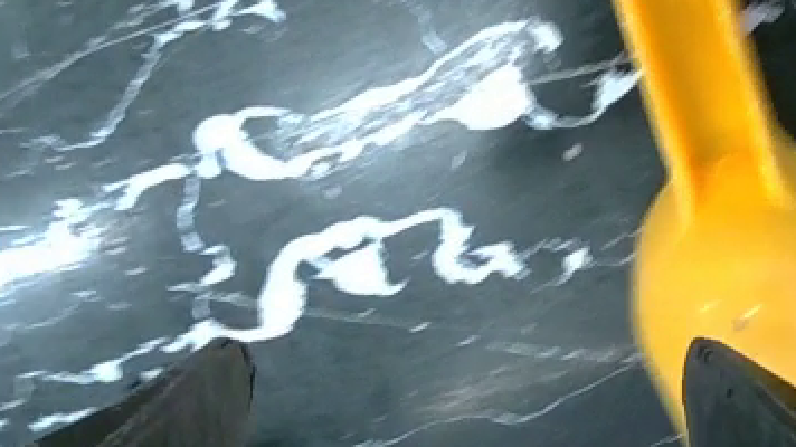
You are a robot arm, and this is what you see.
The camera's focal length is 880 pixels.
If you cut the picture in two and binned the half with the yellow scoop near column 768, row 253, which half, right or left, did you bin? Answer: Right.
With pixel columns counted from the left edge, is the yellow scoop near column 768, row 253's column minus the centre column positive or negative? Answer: Positive.
